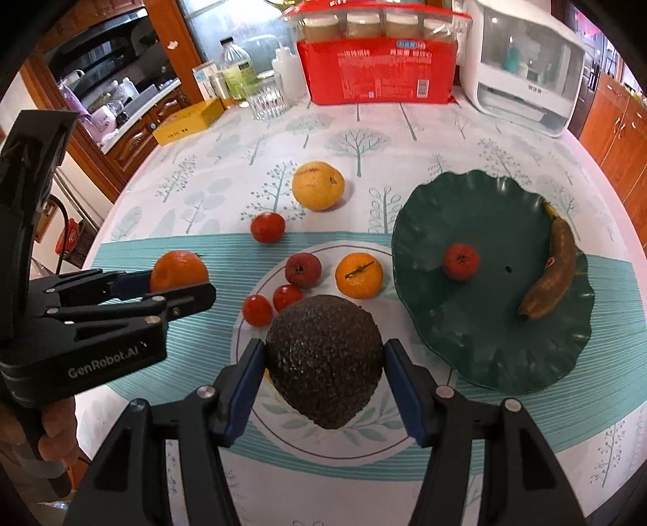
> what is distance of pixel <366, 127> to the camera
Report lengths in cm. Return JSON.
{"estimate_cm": 34.0}
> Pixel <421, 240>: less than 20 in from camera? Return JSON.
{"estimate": true}
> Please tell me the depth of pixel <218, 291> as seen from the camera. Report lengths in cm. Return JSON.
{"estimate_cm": 24.5}
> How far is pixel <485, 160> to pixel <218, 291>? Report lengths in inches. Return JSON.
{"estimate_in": 15.7}
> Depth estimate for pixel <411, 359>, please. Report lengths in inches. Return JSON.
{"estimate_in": 7.3}
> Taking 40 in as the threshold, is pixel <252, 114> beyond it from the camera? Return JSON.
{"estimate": false}
